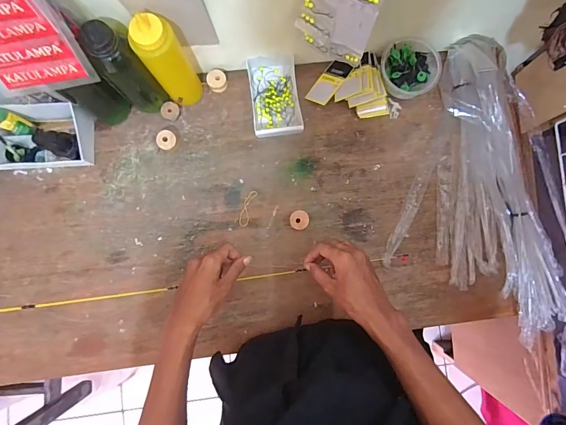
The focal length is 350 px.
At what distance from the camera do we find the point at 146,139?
2.113 ft

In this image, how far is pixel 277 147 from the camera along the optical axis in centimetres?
63.0

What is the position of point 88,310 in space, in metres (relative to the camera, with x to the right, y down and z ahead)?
(-0.326, 0.166, 0.619)

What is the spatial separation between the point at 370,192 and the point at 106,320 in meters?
0.50

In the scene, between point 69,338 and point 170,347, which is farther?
point 69,338

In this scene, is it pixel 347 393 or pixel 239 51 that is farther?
pixel 239 51

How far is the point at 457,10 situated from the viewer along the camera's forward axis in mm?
536

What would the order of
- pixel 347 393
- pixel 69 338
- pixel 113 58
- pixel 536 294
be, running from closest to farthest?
pixel 347 393
pixel 113 58
pixel 536 294
pixel 69 338

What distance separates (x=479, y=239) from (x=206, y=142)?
50.6 cm

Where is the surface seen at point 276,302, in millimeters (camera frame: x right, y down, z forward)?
(-10, 154, 605)

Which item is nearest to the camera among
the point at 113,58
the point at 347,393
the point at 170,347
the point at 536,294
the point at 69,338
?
the point at 347,393

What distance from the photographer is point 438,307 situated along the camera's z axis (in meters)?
0.60

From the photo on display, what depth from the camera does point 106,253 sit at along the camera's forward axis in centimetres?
62.2

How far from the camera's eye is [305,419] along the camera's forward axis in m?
0.33

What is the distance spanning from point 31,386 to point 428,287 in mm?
991

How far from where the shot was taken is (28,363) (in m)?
0.61

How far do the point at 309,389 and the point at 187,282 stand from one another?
219 mm

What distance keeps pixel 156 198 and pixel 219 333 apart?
0.838ft

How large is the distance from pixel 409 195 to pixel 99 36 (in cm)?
51.7

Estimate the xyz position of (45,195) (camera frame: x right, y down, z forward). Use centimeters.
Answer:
(-40.0, -2.9, 62.9)

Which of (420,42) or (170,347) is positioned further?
(420,42)

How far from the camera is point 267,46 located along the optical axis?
0.60 metres

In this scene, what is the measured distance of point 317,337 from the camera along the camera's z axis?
19.28 inches
